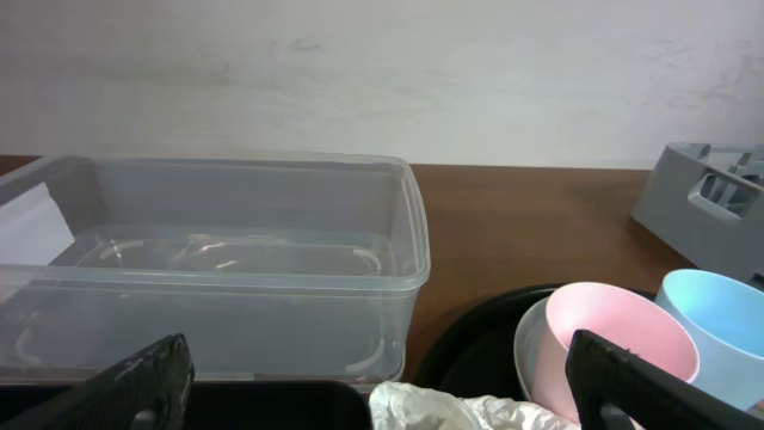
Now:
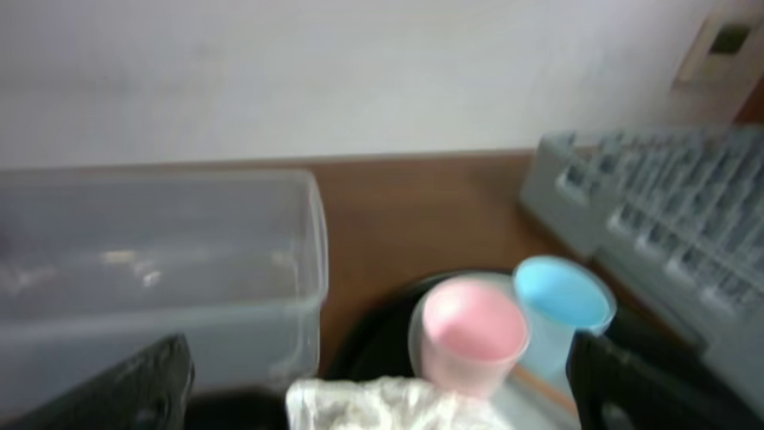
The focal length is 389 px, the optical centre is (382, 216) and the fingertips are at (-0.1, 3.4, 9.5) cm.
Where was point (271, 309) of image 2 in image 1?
[358, 290]
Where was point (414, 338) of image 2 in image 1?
[520, 355]
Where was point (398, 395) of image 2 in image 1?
[506, 420]
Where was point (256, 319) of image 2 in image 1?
[342, 298]
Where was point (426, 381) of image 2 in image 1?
[543, 407]
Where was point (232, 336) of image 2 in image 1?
[311, 316]
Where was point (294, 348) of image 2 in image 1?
[375, 348]
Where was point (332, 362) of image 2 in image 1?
[416, 375]
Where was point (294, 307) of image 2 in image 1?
[386, 290]
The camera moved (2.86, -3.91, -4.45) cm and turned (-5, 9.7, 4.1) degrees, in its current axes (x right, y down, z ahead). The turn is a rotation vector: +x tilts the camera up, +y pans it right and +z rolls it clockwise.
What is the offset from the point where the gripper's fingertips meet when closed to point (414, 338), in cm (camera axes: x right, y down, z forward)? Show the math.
Same point in image 1: (520, 355)
Lens distortion: small
With the camera's turn undone = (520, 355) rotated by (5, -9.7, -4.1) degrees = (455, 305)
Disparity in x = 455 - 414 = 41 px
Pixels from centre = 455 - 382 = 73 px
Depth = (focal length * move right - pixels from centre * move ahead) / disparity = (389 * 2.86 - 73 * (-4.45)) / 41 = (1112.54 - (-324.85)) / 41 = 1437.39 / 41 = 35.1 cm
Right of the camera = (x - centre x) * depth / focal length = (414 - 382) * 35.1 / 389 = 2.9 cm
Down from the camera = (y - centre y) * depth / focal length = (338 - 216) * 35.1 / 389 = 11.0 cm
From the fingertips = (right, down, depth) - fingertips = (2.9, 11.0, 35.1) - (-0.1, 3.4, 9.5) = (3.0, 7.6, 25.6) cm
Would the fingertips close on that exact spot? no
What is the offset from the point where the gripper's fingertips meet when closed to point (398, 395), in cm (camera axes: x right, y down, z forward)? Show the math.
Same point in image 1: (506, 420)
Lens distortion: small
With the camera's turn undone = (506, 420) rotated by (5, -9.7, -4.1) degrees = (445, 365)
Disparity in x = 445 - 398 = 47 px
Pixels from centre = 445 - 382 = 63 px
Depth = (focal length * move right - pixels from centre * move ahead) / disparity = (389 * 2.86 - 63 * (-4.45)) / 47 = (1112.54 - (-280.35)) / 47 = 1392.89 / 47 = 29.6 cm
Right of the camera ~ 1.2 cm
Down from the camera ~ 13.8 cm
From the fingertips = (right, down, depth) - fingertips = (1.2, 13.8, 29.6) - (-0.1, 3.4, 9.5) = (1.3, 10.4, 20.1) cm
Would the fingertips close on that exact spot? no
